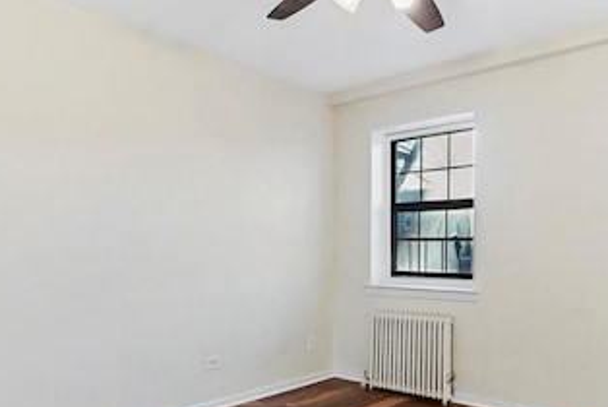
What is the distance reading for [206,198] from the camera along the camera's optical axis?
3.71 m

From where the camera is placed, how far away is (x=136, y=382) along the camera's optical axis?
3.24 metres

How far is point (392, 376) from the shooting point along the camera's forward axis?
12.9 ft

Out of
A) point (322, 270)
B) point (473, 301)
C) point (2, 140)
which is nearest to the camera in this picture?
point (2, 140)

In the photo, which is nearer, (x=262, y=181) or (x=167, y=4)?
(x=167, y=4)

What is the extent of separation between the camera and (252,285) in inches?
155

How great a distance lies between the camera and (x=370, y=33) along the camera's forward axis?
11.2ft

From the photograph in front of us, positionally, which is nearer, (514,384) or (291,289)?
(514,384)

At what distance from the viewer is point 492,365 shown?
11.4 feet

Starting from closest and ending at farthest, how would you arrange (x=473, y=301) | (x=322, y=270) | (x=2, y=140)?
(x=2, y=140) < (x=473, y=301) < (x=322, y=270)

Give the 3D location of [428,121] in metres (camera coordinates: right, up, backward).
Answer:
(0.99, 0.62, -4.06)

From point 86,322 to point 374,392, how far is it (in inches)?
85.5

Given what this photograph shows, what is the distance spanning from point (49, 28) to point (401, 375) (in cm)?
320

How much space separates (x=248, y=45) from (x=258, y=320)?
197 centimetres

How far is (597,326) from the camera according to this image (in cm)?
302

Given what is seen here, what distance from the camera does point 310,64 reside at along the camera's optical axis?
3978 mm

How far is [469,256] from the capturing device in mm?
3955

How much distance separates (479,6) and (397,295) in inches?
86.1

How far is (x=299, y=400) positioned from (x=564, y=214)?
7.51ft

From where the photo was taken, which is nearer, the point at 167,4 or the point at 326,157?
the point at 167,4

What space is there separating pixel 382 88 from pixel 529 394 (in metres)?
2.57

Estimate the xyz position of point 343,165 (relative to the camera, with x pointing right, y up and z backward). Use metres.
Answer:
(0.37, 0.31, -4.62)

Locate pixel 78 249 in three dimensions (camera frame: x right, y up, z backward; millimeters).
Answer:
(-1272, -278, -3084)
